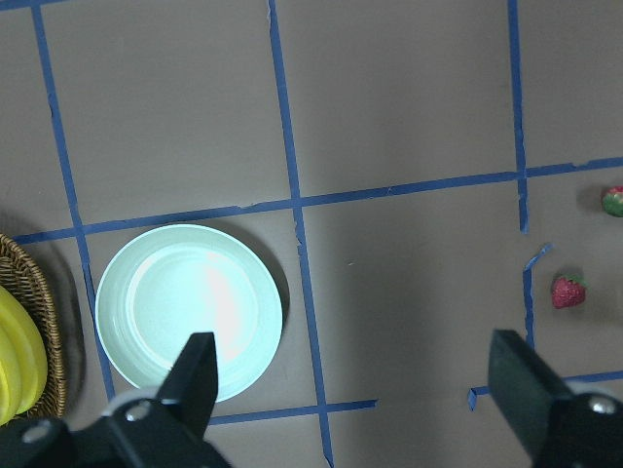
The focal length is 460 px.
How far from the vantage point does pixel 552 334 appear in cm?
50.4

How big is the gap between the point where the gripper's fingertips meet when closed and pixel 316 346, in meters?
0.360

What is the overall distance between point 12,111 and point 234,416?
0.408 metres

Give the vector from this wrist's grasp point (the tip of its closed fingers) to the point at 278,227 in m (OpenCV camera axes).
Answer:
(-0.055, -0.044, 0.330)

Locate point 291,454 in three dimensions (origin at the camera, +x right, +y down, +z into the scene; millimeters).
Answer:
(-32, 258, 528)

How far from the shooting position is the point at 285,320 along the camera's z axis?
50.4 centimetres

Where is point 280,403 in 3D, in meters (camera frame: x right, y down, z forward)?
(-0.044, 0.194, 0.518)

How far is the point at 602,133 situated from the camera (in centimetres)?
47.1

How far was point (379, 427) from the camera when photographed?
0.521 m

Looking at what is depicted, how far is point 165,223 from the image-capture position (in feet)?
1.606

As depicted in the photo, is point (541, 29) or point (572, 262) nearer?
point (541, 29)

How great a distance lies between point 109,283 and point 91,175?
0.115m

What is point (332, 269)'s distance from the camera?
495 millimetres

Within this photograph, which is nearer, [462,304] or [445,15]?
[445,15]

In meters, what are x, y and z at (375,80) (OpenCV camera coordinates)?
(0.057, -0.155, 0.466)

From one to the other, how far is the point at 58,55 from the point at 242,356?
1.208 feet

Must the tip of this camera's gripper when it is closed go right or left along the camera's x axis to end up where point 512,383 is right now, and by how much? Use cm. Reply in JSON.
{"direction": "right", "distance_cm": 4.3}

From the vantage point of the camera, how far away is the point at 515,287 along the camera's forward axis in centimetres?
49.6

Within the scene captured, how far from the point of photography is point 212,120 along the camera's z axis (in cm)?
47.3

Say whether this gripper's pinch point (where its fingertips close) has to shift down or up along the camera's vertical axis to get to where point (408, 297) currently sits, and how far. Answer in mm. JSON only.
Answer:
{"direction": "down", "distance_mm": 33}

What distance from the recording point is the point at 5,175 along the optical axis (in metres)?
0.484

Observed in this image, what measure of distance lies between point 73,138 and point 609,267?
59.0cm

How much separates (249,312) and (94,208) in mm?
200

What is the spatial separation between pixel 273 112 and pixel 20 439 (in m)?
0.415
